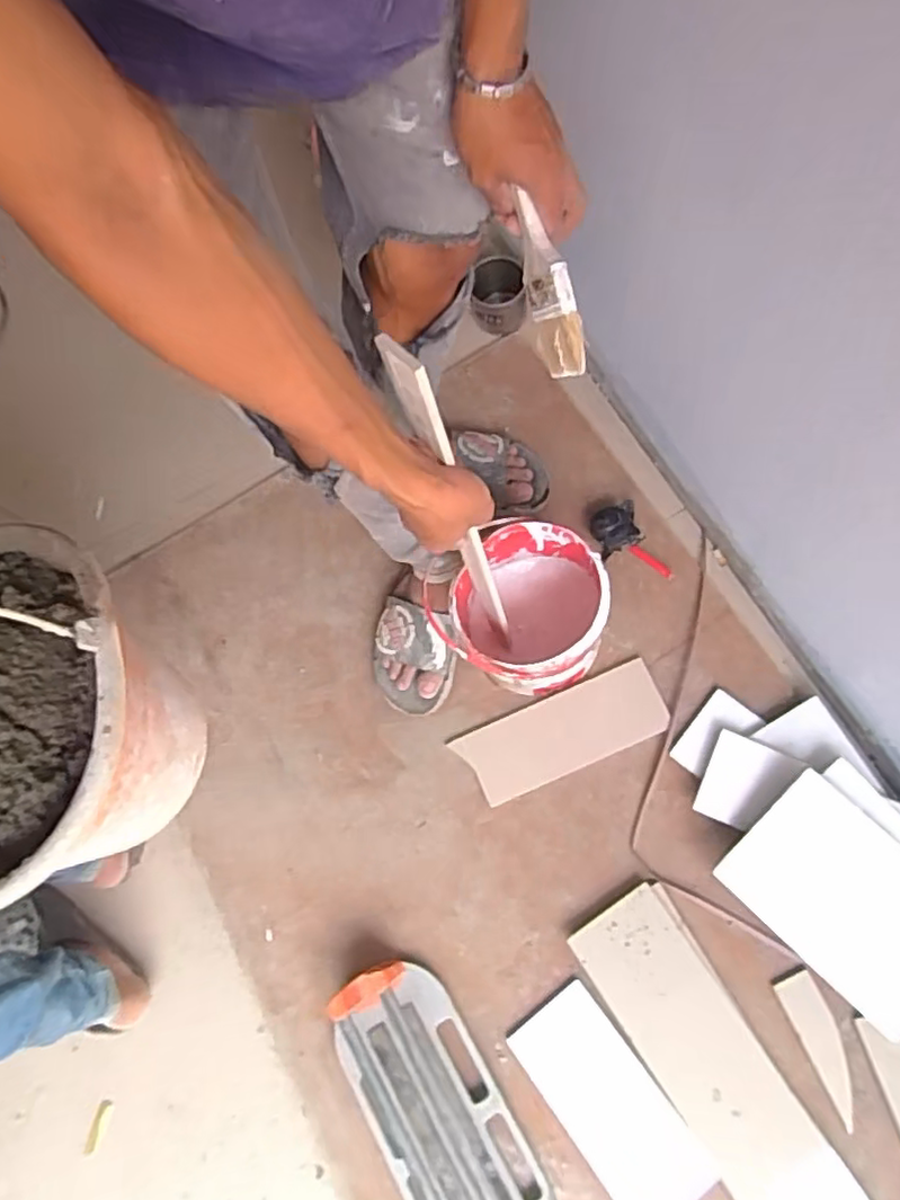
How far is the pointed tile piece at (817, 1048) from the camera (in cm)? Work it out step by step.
Edge pixels: (779, 980), (854, 1131)
True size ~ 19.4 cm
Size in pixels = sqrt((854 - 779)**2 + (1131 - 980)**2) = 169 px
Focal length ~ 720 px
Depth = focal length * true size / size in pixels = 720 * 19.4 / 169 = 82.7 cm
